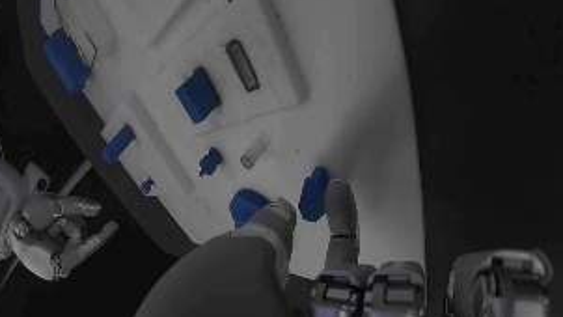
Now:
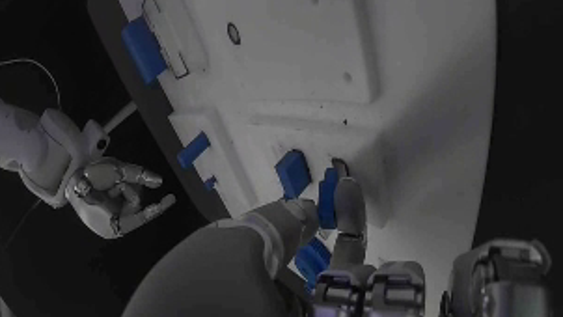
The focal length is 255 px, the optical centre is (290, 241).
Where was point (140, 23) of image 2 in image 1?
[59, 34]
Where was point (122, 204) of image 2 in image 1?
[63, 242]
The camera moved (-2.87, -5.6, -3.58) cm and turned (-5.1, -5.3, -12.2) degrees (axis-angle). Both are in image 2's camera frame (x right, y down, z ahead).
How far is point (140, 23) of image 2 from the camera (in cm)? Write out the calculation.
Match in image 1: (59, 34)
Lens distortion: too large to triangulate
Estimated depth ~ 20.9 cm
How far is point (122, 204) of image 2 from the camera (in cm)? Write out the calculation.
Match in image 1: (63, 242)
Lens distortion: too large to triangulate
Estimated depth ~ 36.8 cm
